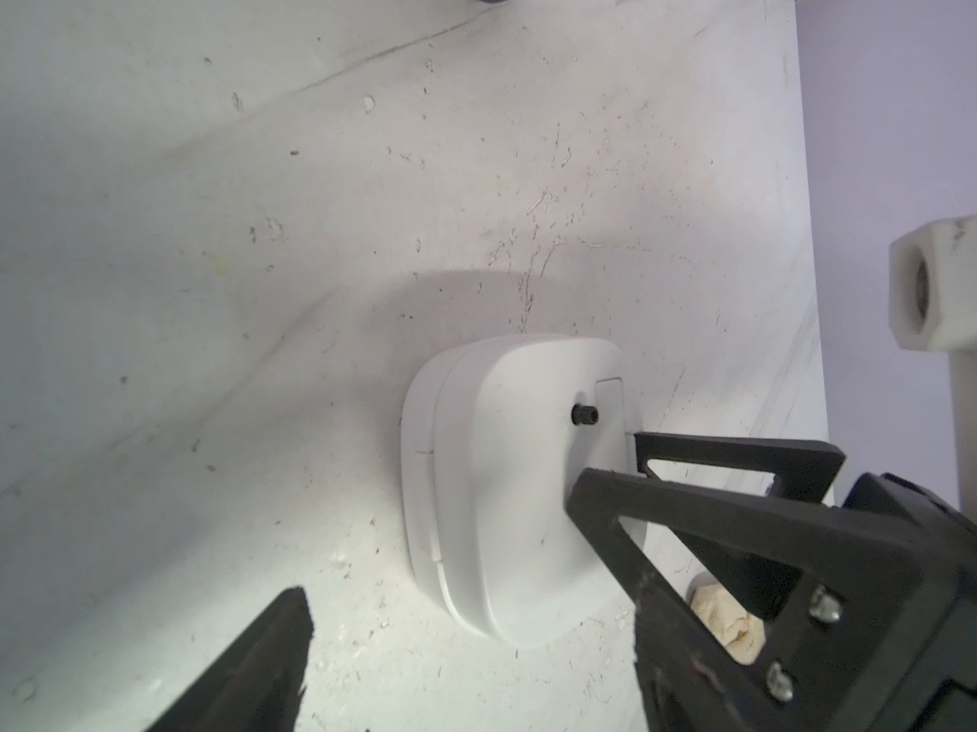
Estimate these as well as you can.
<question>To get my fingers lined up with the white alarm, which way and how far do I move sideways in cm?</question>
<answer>right: 0.6 centimetres</answer>
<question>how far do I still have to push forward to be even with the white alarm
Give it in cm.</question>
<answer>about 3.5 centimetres</answer>
